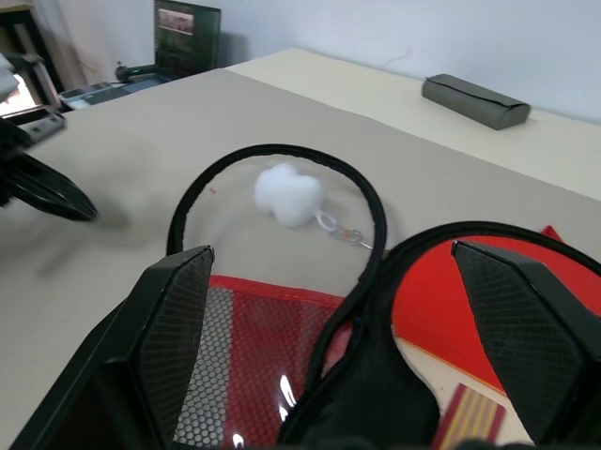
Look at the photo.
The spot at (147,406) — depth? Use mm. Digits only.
63
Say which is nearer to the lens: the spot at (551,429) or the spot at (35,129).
spot at (551,429)
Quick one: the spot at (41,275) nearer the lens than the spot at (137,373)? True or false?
False.
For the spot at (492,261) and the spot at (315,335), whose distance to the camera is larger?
spot at (315,335)
